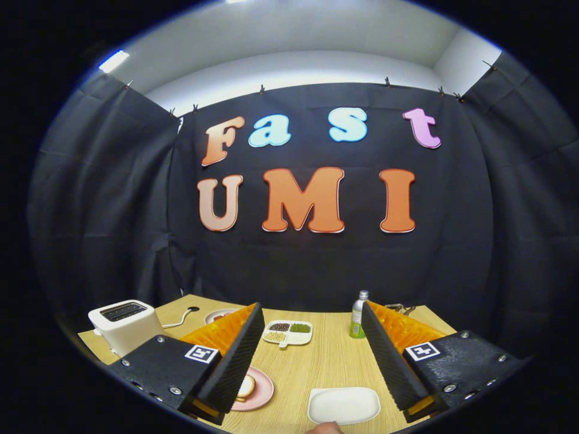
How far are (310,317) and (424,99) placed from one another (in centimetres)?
150.3

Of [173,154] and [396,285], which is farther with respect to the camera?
[173,154]

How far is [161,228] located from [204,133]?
0.77 metres

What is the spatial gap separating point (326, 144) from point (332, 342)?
3.122 ft

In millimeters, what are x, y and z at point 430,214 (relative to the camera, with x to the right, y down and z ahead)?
(637, -18, 735)

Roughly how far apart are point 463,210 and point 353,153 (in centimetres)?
63.2

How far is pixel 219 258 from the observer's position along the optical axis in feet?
3.31

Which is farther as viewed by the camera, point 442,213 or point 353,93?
point 353,93

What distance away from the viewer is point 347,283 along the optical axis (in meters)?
0.81

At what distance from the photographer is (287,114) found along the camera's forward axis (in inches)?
38.97

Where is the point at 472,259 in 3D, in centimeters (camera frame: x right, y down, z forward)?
(87.1, 22.8, 62.5)

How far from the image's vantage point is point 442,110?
747 mm

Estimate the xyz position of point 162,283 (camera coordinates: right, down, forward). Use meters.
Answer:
(-0.824, 0.464, 1.002)

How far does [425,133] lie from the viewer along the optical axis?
0.78 meters

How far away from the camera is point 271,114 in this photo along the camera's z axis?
102.2 centimetres

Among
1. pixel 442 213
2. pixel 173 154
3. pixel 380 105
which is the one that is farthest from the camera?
pixel 173 154

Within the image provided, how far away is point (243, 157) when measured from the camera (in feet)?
3.37

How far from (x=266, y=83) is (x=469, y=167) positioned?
1553 mm

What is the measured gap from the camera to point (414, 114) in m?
0.80

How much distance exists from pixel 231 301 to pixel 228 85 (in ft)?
6.42

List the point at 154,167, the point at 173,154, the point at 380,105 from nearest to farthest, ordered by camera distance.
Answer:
the point at 380,105 → the point at 154,167 → the point at 173,154

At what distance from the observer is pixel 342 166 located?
0.86m

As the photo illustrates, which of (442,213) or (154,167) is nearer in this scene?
(442,213)
